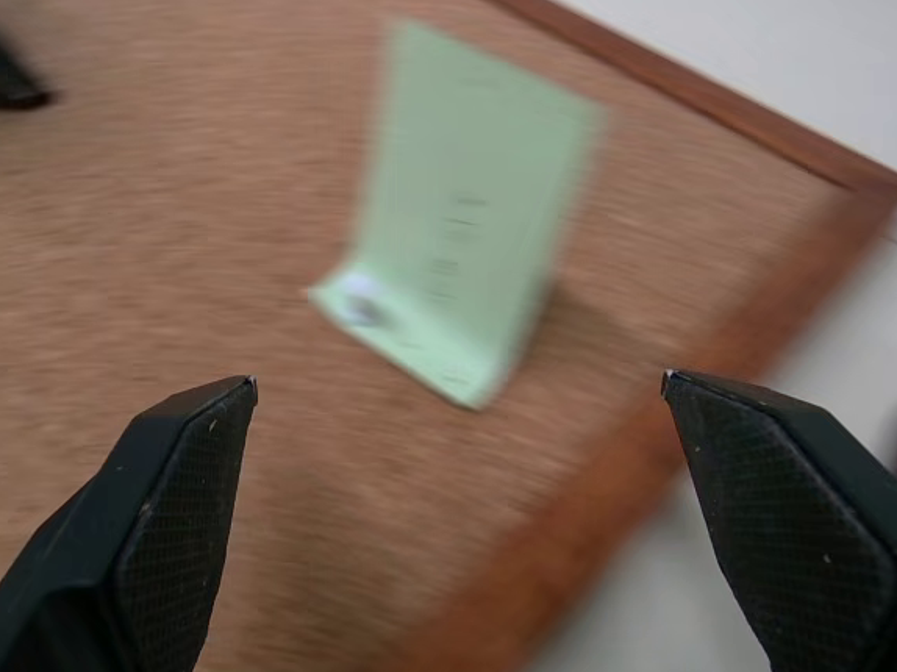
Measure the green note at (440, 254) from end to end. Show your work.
Real size ≈ 7.0 cm
Edges: (404, 369), (502, 62)
Size in pixels = √((502 − 404)² + (369 − 62)²) = 322 px
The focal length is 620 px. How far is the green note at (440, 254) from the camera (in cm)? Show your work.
Distance = focal length × real size ÷ size in pixels = 620 × 7.0 ÷ 322 = 13.5 cm
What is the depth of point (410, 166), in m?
0.142
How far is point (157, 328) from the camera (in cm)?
15.2
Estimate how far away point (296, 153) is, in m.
0.191
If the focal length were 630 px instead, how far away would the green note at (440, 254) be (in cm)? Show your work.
Distance = focal length × real size ÷ size in pixels = 630 × 7.0 ÷ 322 = 13.7 cm
